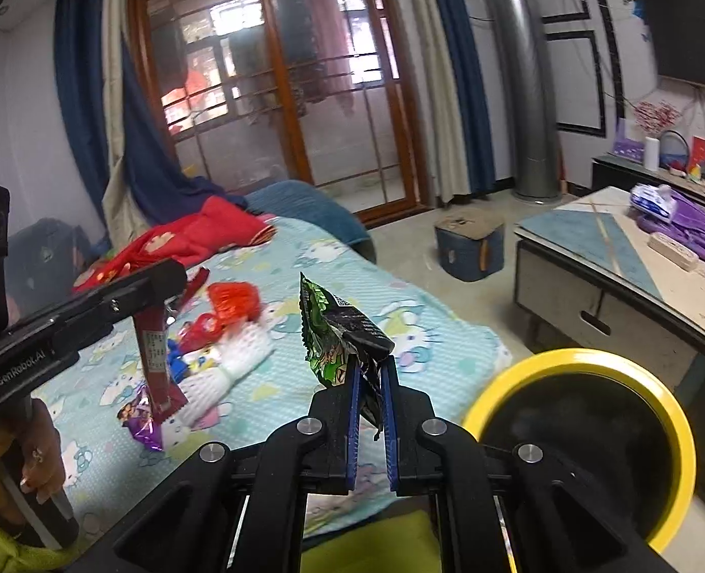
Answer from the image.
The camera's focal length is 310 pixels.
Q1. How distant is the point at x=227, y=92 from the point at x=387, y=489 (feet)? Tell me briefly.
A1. The distance from the point at x=387, y=489 to the point at x=227, y=92 is 6.7ft.

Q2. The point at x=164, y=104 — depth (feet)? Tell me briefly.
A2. The range from the camera to the point at x=164, y=104 is 4.7ft.

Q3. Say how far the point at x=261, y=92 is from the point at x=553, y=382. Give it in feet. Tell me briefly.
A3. The 3D distance between the point at x=261, y=92 and the point at x=553, y=382 comes to 6.6ft.

